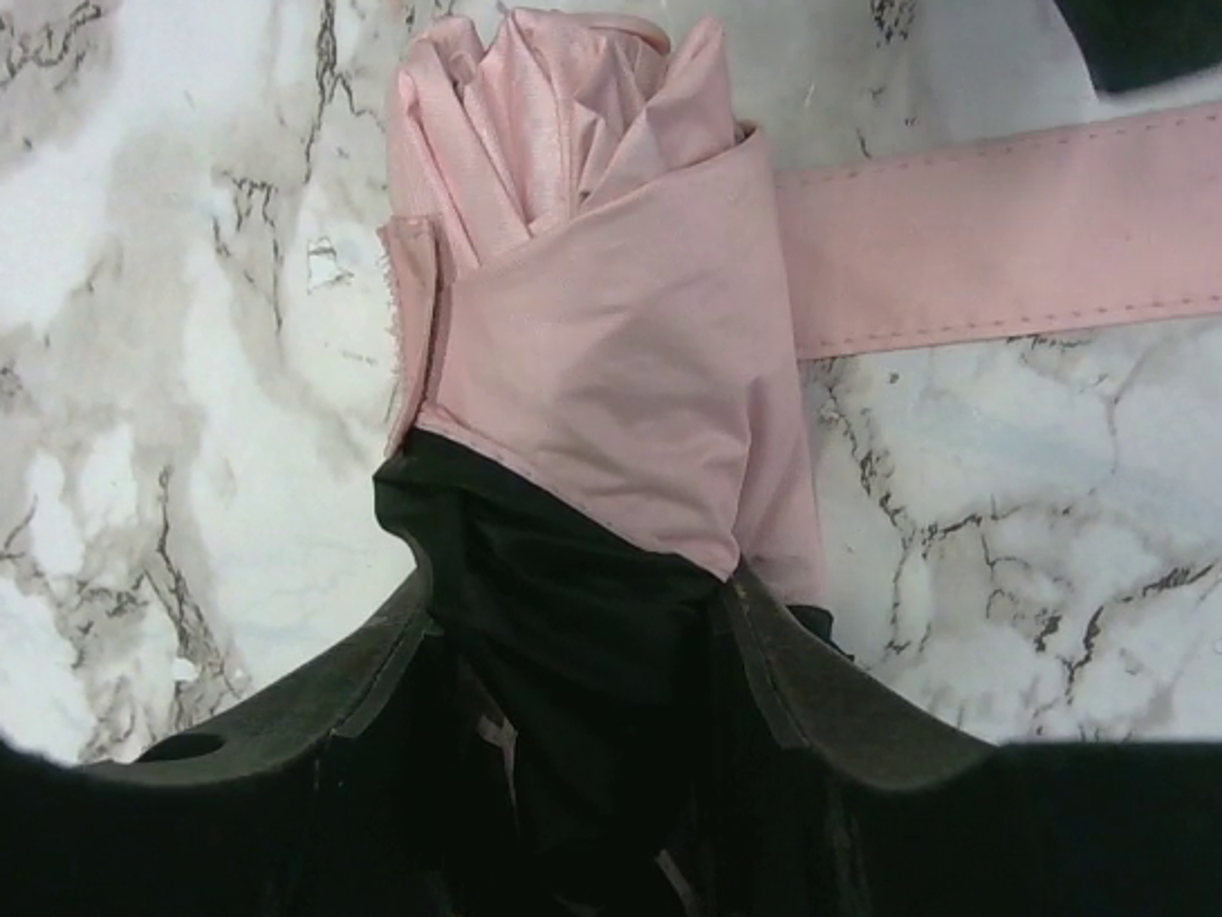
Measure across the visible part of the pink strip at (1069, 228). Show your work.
True size ≈ 2.9 cm
Edges: (1057, 130), (1082, 326)
Size in pixels = √((1082 - 1057)² + (326 - 130)²) = 198 px
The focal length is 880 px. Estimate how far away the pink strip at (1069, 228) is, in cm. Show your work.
Depth = focal length × true size / size in pixels = 880 × 2.9 / 198 = 12.9 cm
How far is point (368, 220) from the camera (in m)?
0.158
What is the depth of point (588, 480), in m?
0.104
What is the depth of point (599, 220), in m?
0.096
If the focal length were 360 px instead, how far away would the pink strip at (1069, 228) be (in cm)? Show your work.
Depth = focal length × true size / size in pixels = 360 × 2.9 / 198 = 5.3 cm
